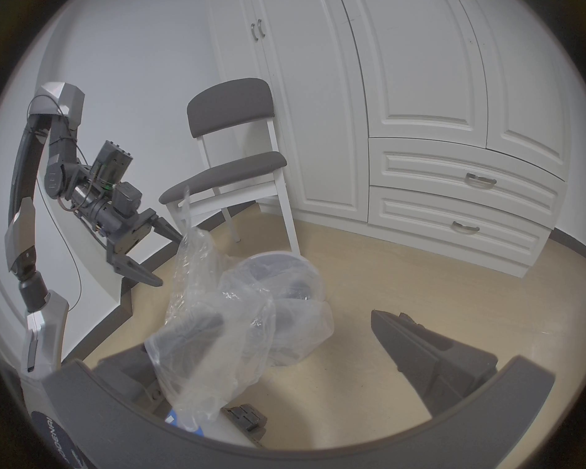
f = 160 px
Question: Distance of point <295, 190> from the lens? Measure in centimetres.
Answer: I'd estimate 85.8 centimetres.

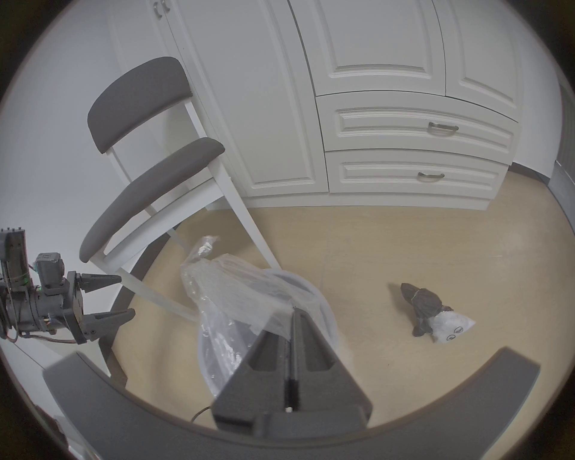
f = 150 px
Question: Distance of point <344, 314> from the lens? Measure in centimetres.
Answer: I'd estimate 38.7 centimetres.

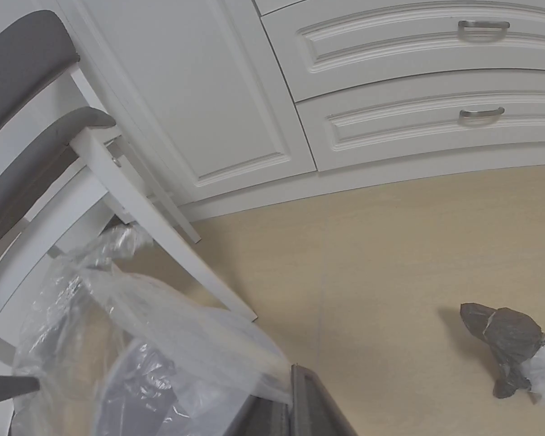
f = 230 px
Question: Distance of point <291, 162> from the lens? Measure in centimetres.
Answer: I'd estimate 58.2 centimetres.

